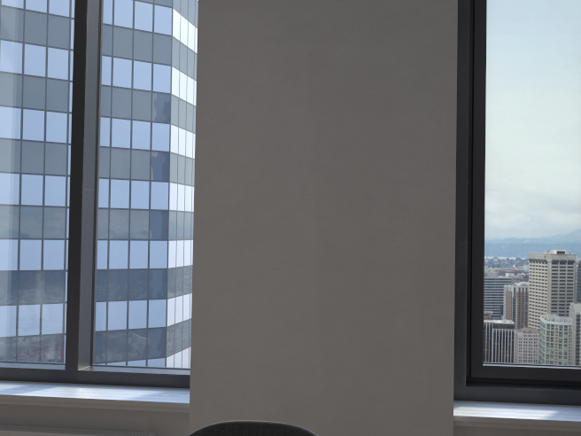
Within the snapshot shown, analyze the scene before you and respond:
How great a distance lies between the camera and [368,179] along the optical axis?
2.93 meters

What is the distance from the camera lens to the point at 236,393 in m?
3.01

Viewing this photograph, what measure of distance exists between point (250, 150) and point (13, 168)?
1.33 meters

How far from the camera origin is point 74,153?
3525 millimetres

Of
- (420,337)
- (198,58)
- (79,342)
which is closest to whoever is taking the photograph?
(420,337)

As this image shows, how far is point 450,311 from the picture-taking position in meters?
2.86

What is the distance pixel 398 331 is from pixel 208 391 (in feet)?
2.50

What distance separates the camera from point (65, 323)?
12.0 feet

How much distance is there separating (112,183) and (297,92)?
109 cm

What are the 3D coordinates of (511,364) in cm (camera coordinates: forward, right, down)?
(326, 93, 62)

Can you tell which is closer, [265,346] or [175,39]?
[265,346]

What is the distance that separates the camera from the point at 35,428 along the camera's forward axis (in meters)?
3.28

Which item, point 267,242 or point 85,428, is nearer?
point 267,242

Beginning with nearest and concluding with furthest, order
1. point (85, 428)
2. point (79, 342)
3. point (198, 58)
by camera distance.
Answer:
point (198, 58)
point (85, 428)
point (79, 342)

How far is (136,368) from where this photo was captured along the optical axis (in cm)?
356

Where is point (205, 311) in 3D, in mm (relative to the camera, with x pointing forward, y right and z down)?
(3040, -323, 358)

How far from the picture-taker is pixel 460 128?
321 cm

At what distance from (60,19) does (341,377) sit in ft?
6.90

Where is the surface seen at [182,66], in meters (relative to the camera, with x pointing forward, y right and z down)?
(3.57, -0.48, -0.69)

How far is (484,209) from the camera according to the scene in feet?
10.7

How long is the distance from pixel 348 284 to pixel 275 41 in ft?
3.18

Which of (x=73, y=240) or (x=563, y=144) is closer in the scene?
(x=563, y=144)

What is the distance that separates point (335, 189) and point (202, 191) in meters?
0.52
